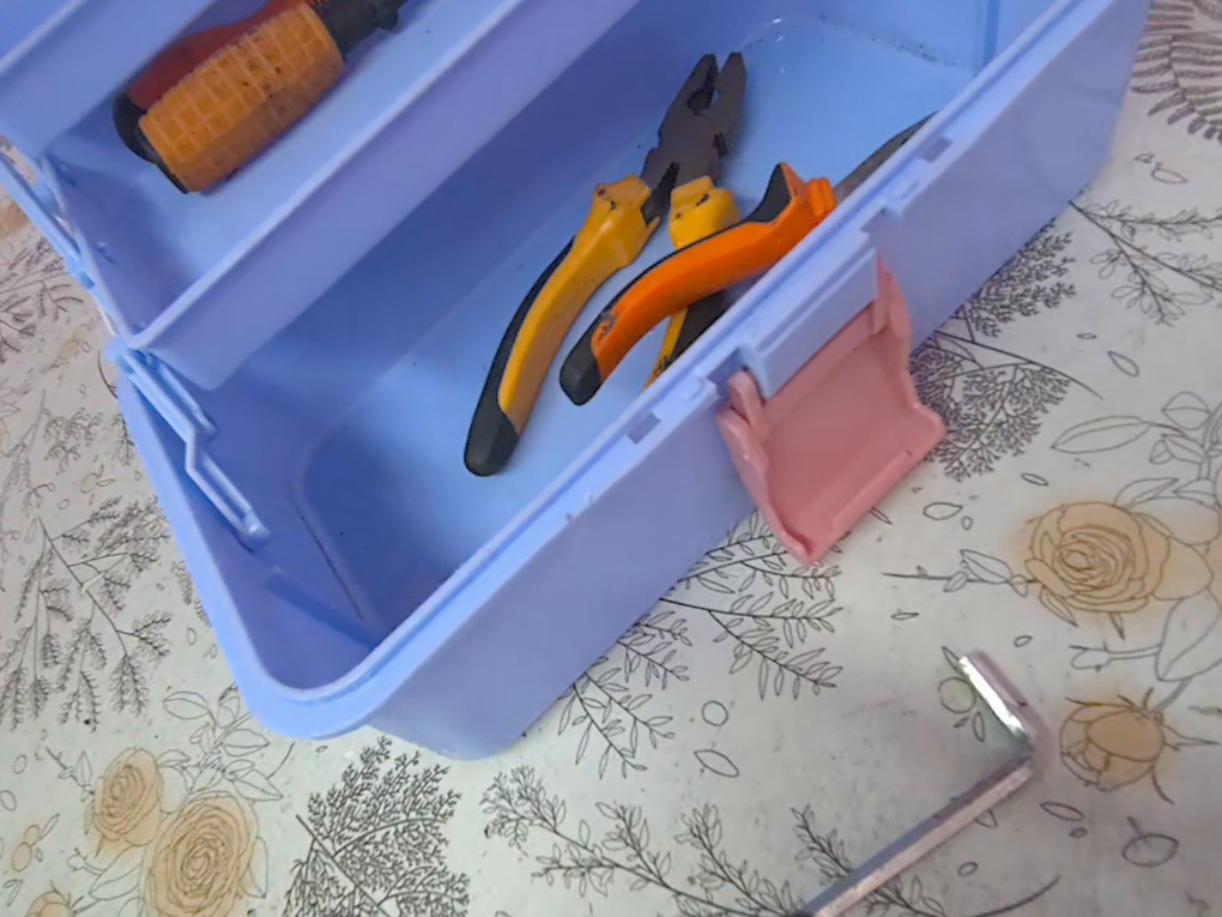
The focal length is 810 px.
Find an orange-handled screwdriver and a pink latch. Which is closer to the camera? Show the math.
Orange-handled screwdriver: pixel (262, 83), depth ≈ 23.9 cm
Pink latch: pixel (830, 442), depth ≈ 19.2 cm
Comparison: 19.2 < 23.9
Closer: pink latch
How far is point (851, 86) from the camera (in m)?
0.273
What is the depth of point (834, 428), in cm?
19.1
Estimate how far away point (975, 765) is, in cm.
17.6
